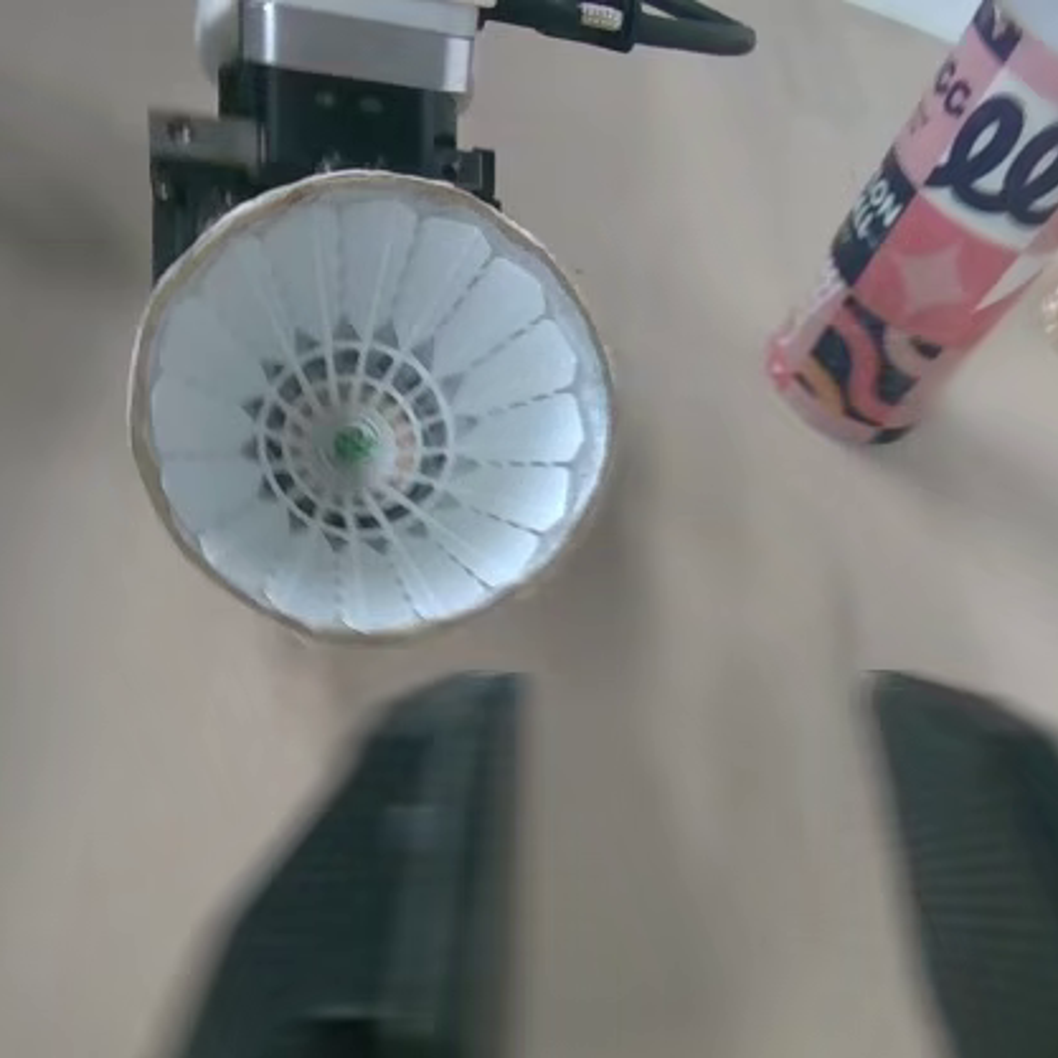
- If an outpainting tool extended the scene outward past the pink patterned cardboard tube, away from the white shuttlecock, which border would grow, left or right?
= right
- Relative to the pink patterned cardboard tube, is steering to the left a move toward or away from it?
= away from
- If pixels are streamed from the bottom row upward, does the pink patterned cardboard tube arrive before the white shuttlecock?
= no
